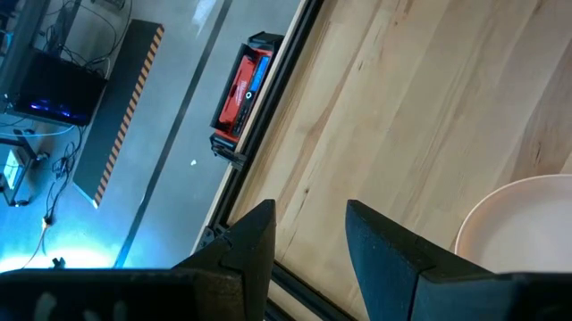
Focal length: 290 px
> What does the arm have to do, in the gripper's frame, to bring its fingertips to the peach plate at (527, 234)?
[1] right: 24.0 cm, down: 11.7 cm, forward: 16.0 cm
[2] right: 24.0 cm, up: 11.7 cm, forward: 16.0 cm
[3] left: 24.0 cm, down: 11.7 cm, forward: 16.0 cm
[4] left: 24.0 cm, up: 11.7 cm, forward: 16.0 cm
[1]
